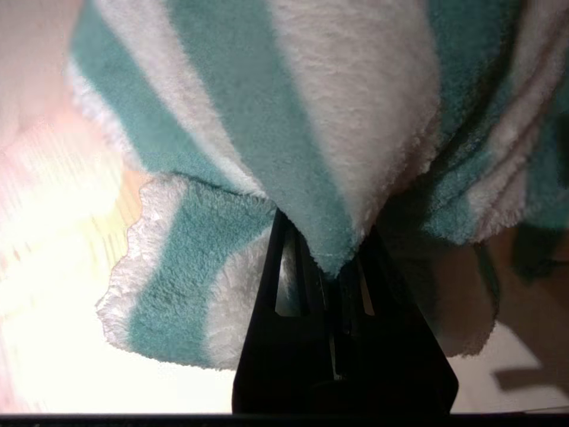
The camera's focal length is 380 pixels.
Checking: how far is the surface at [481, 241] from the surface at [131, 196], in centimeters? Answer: 25.3cm
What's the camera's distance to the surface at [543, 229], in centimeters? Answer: 18.7cm
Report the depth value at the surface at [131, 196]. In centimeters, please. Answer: 30.7cm
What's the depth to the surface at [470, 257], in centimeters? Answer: 19.5cm
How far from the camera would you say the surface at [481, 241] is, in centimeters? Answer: 19.3cm
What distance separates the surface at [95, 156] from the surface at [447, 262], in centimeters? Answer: 27.8cm
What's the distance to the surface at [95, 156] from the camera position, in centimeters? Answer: 31.5cm
